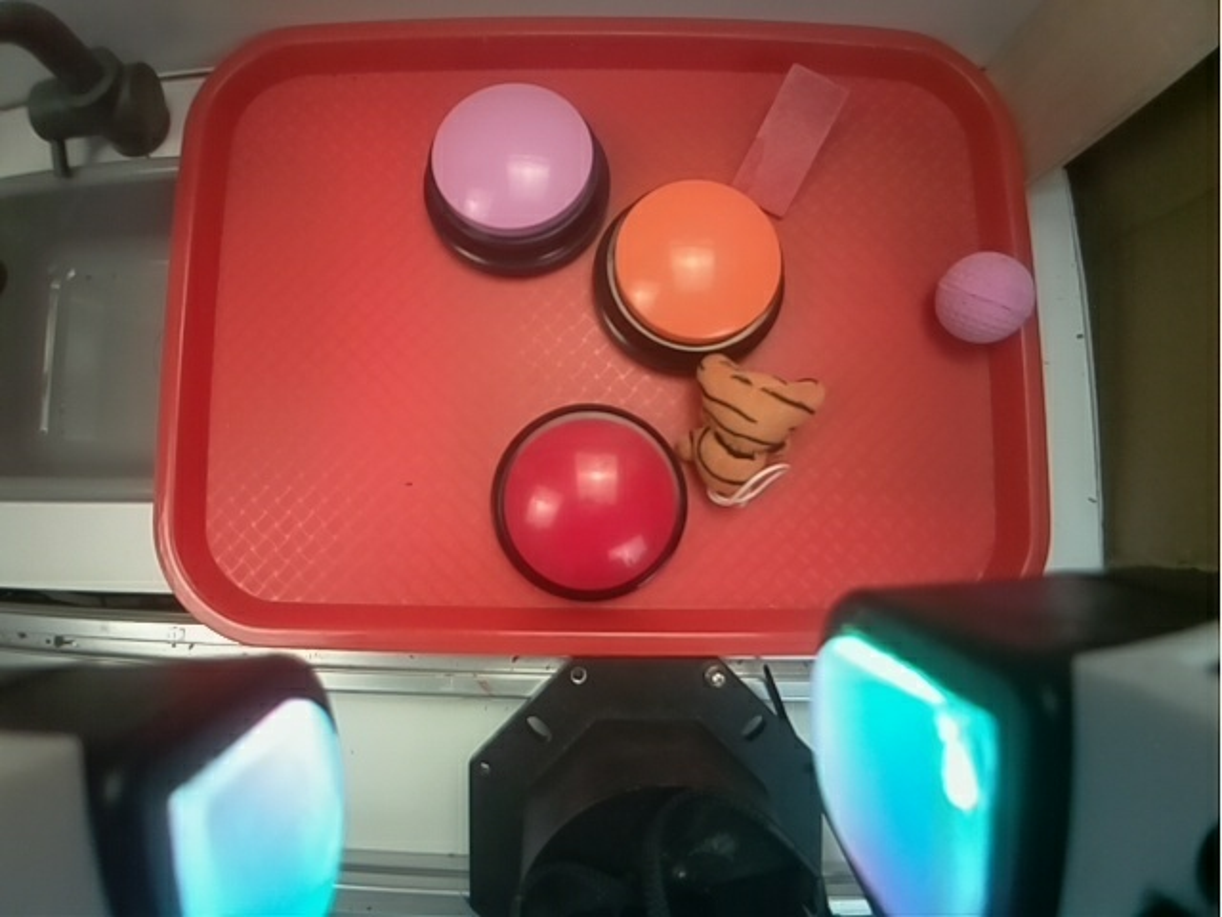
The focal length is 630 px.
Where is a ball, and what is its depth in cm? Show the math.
Location: (988, 295)
Edge pixels: (949, 334), (1020, 263)
Apparent size = sqrt((1020 - 949)^2 + (334 - 263)^2) = 100 px
Actual size ≈ 4.3 cm
Depth = focal length * actual size / apparent size = 630 * 4.3 / 100 = 27.1 cm
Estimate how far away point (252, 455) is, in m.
0.299
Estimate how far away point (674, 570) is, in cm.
29.7
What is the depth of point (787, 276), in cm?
31.1
